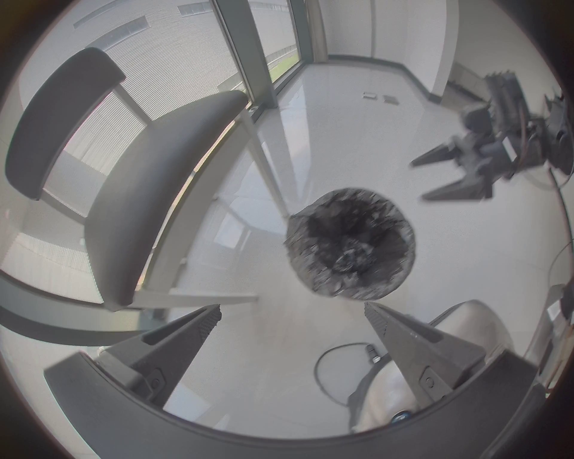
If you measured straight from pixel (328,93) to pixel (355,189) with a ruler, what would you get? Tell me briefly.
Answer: The distance from pixel (328,93) to pixel (355,189) is 1.197 m.
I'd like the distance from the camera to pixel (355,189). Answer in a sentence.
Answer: The estimated depth of pixel (355,189) from the camera is 0.317 m.
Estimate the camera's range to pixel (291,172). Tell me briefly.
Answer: The camera sees pixel (291,172) at a depth of 0.681 m.
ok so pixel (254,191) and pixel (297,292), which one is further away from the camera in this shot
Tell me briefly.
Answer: For pixel (254,191) versus pixel (297,292), the deeper object is pixel (254,191).
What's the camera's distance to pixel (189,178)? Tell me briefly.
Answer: The image puts pixel (189,178) at a depth of 0.165 m.
